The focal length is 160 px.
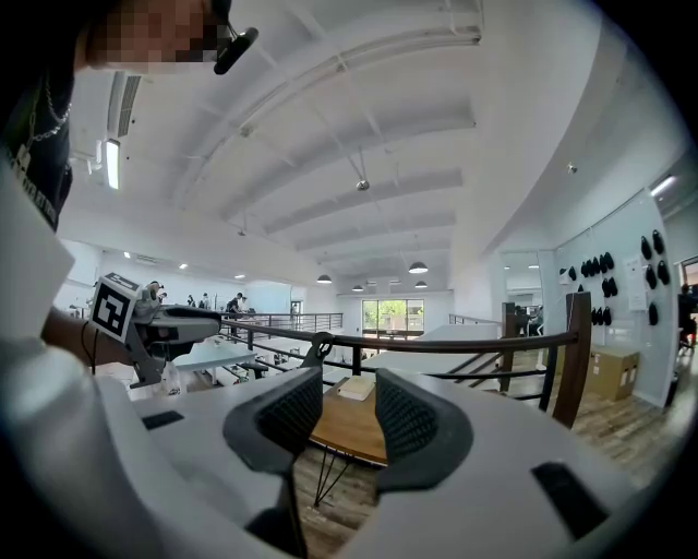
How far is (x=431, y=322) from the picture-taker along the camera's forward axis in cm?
581.9

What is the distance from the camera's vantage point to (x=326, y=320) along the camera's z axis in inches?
236.03

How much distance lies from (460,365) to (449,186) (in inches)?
126.38

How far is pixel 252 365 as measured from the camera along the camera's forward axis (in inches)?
46.59

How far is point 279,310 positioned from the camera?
5525 millimetres

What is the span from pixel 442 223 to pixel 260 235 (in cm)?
532.0

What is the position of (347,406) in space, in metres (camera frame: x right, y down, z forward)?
(-0.007, 0.599, 0.716)

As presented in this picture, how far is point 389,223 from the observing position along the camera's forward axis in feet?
14.721

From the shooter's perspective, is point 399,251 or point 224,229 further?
point 399,251

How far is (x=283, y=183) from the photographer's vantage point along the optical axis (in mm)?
2664

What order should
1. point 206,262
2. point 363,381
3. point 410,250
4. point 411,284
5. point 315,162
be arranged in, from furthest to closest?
1. point 411,284
2. point 410,250
3. point 206,262
4. point 315,162
5. point 363,381

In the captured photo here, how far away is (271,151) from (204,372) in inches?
150.00

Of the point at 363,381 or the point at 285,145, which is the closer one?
the point at 363,381

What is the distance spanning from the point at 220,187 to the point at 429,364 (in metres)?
4.977

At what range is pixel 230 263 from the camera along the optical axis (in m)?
4.299

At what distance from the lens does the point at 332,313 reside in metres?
6.046

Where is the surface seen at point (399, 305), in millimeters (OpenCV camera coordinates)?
(1958, 743, 6178)

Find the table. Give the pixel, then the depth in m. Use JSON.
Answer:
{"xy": [344, 428], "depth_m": 0.547}
